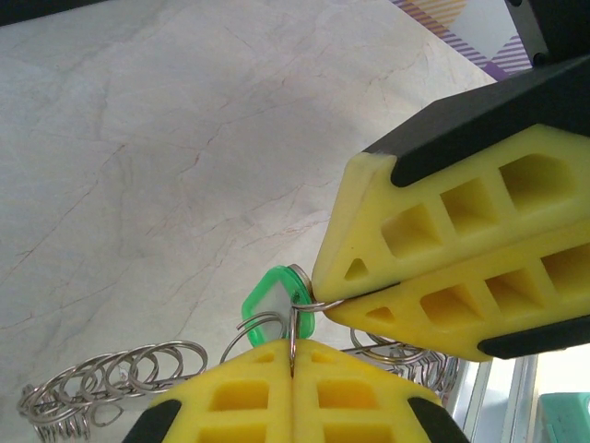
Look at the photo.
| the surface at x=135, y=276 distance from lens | 224 mm. |
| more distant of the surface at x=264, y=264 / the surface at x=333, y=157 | The surface at x=333, y=157. |
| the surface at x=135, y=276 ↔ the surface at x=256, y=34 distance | 293 mm. |
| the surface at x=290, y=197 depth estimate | 295 mm. |
